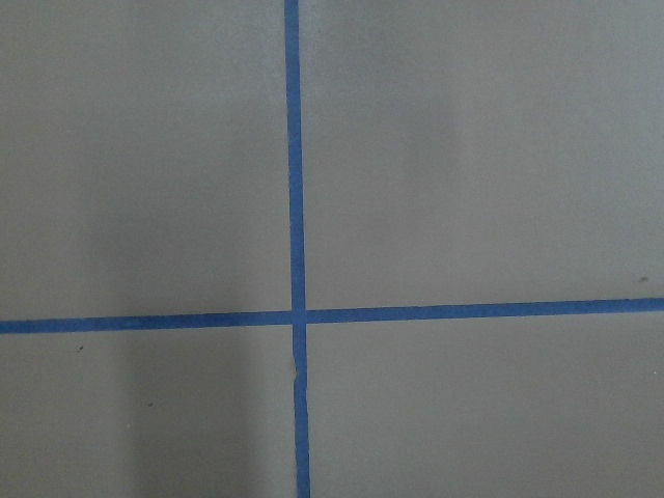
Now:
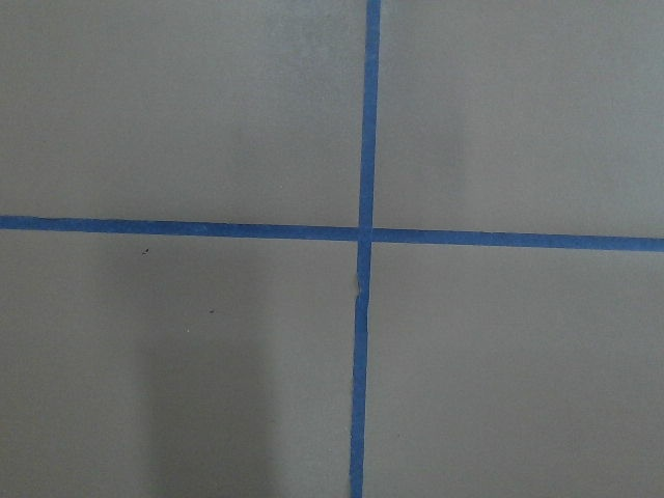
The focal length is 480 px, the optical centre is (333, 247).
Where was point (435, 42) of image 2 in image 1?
[355, 121]
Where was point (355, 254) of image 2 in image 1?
[290, 337]
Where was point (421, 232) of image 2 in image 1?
[355, 311]
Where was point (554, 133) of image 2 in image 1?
[480, 203]
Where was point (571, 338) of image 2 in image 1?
[511, 406]
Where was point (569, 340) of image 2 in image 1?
[509, 408]
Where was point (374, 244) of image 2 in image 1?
[308, 326]
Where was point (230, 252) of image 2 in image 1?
[166, 344]
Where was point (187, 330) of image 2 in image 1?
[127, 424]
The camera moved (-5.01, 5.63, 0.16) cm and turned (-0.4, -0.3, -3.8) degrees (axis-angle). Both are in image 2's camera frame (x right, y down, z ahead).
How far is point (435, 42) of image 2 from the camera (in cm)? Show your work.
In image 1: (355, 121)
Lens distortion: small
Corrected for the turn = (355, 121) rotated by (0.4, 0.3, 3.8) degrees = (366, 119)
Disparity in y = 119 − 42 = 77 px
Pixels from centre = 119 − 247 = -128 px
Depth = (focal length × move down − pixels from centre × move ahead) / disparity = (480 × 5.63 − (-128) × 0.16) / 77 = (2702.4 − (-20.48)) / 77 = 2722.88 / 77 = 35.4 cm
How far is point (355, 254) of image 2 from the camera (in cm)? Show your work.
In image 1: (290, 337)
Lens distortion: small
Corrected for the turn = (290, 337) rotated by (0.4, 0.3, 3.8) degrees = (287, 331)
Disparity in y = 331 − 254 = 77 px
Pixels from centre = 331 − 247 = 84 px
Depth = (focal length × move down − pixels from centre × move ahead) / disparity = (480 × 5.63 − 84 × 0.16) / 77 = (2702.4 − 13.44) / 77 = 2688.96 / 77 = 34.9 cm
